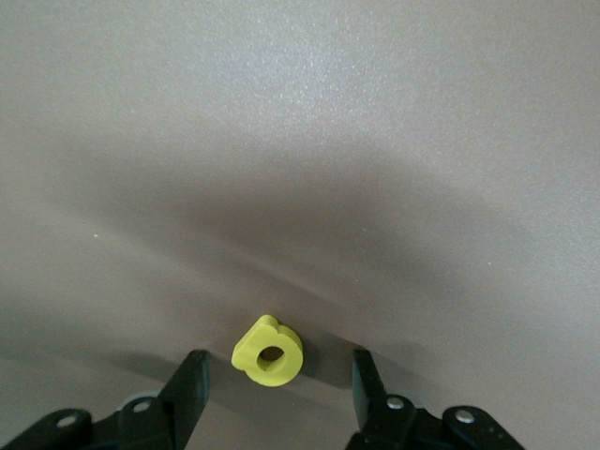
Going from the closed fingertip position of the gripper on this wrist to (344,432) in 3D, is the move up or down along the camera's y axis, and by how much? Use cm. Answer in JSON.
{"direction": "down", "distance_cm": 2.8}

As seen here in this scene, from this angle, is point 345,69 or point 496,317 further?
point 496,317

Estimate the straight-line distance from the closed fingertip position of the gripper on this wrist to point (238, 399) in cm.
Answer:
2.2

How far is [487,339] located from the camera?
0.490 feet

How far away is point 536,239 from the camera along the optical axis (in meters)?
0.139

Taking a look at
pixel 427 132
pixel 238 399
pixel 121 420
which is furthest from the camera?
pixel 238 399

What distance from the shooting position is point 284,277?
0.468ft

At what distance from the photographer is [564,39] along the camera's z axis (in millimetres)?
122

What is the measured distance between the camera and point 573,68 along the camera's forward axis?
0.124 m

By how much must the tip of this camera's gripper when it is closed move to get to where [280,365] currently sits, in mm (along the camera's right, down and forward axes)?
(1, -8, -19)

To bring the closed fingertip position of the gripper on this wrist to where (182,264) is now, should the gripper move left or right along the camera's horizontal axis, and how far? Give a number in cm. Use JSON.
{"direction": "left", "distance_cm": 3.7}

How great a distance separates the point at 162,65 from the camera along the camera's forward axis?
124 millimetres

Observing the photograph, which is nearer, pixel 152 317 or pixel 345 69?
pixel 345 69

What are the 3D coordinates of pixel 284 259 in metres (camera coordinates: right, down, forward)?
(-0.007, 0.012, 0.141)

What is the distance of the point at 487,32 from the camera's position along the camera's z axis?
0.398 ft

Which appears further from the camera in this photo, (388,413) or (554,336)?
(554,336)

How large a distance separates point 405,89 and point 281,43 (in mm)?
45

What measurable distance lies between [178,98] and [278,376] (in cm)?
11.1

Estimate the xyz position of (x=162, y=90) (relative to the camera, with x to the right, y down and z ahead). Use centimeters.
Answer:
(-4.9, -4.8, 12.6)

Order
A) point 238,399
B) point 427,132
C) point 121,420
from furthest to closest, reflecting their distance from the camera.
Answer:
1. point 238,399
2. point 427,132
3. point 121,420

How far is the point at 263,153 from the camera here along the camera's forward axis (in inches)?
5.16

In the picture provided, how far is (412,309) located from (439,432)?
0.049m

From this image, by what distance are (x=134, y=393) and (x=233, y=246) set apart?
81 mm

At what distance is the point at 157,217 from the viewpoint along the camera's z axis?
13.6 centimetres

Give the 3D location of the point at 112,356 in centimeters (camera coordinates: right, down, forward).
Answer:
(-8.0, 5.3, 15.1)

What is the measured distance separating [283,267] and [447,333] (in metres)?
0.073

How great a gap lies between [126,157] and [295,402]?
12.1 cm
